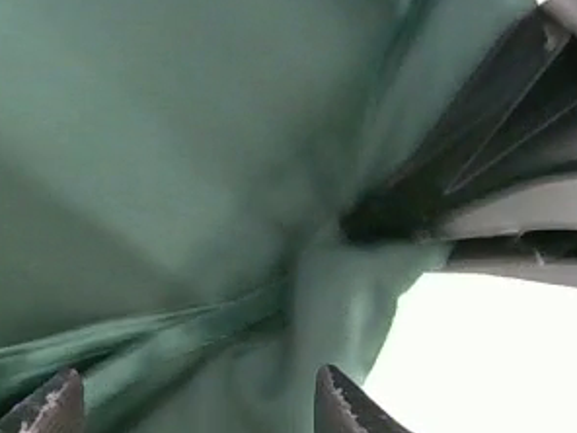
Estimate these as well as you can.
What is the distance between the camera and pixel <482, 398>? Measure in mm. 276
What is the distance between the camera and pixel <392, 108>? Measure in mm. 256
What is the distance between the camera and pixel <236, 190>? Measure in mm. 217
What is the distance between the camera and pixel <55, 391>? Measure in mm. 127
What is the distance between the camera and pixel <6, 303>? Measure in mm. 172
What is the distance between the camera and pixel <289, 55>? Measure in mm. 234
